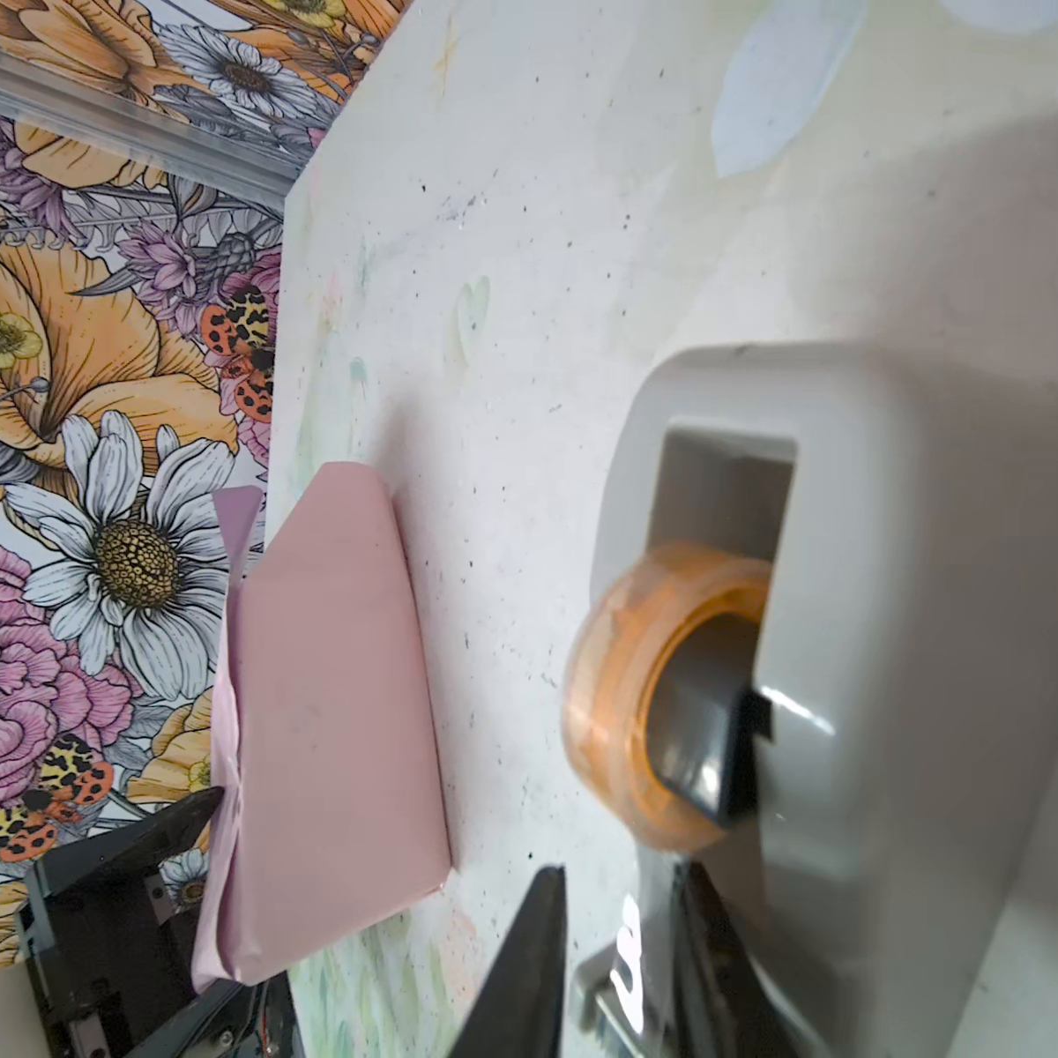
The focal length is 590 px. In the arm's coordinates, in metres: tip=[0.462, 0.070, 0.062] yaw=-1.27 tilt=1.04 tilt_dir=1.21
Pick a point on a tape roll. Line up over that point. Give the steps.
Tape roll: at (689, 582)
Spot straight below the gripper: (633, 891)
Error right in the image: about 0.024 m
Error up in the image: about 0.046 m
Image right, in the arm's axes = (cos(yaw), sin(yaw)) = (cos(-1.27), sin(-1.27)) = (0.296, -0.955)
Image up, in the arm's axes = (-sin(yaw), cos(yaw)) = (0.955, 0.296)
Move = error right * image right + error up * image up = 0.024 * (0.296, -0.955) + 0.046 * (0.955, 0.296) = (0.051, -0.009) m
Goal = tip + move = (0.462, 0.070) + (0.051, -0.009) = (0.513, 0.061) m
Distance to move = sqrt(0.051^2 + (-0.009)^2) = 0.052 m
Lined up already (within 0.02 m)? 0.052 >= 0.02, so no
